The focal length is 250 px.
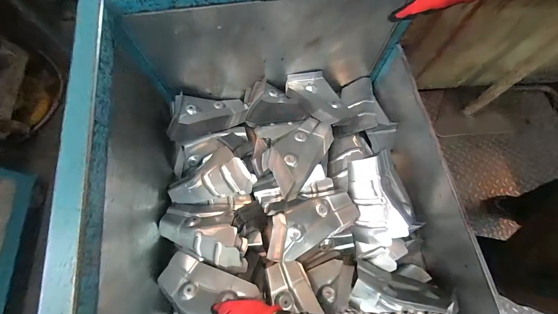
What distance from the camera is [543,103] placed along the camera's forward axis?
111.5cm

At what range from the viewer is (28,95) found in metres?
1.56

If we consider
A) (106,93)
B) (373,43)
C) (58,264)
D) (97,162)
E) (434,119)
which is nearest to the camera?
(58,264)

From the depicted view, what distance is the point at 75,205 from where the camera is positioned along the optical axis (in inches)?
11.98

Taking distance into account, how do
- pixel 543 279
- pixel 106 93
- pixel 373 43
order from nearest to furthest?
pixel 106 93
pixel 543 279
pixel 373 43

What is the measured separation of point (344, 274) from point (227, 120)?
1.555 ft

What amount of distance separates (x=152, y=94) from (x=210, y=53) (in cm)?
20.7

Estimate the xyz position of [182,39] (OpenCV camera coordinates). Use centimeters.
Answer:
(-20.6, -25.2, 53.7)

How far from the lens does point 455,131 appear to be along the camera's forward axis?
3.674 feet

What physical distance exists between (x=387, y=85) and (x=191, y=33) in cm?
54.0

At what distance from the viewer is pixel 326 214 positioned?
577 millimetres

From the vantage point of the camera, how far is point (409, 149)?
717 mm

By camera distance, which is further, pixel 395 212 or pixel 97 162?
pixel 395 212

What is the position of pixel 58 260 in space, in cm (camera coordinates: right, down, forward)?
(-25.1, 11.7, 28.6)

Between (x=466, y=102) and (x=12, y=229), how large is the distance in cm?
223.8

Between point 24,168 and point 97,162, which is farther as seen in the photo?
point 24,168

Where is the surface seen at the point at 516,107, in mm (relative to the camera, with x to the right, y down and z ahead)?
(1057, -220, 1118)

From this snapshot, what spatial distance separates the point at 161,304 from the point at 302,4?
68.6 cm

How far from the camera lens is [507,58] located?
3.355ft

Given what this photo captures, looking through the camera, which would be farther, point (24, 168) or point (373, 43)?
point (24, 168)

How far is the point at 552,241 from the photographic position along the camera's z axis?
46.9cm

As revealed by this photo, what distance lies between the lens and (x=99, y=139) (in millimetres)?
352

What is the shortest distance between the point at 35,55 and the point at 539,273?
8.208 ft
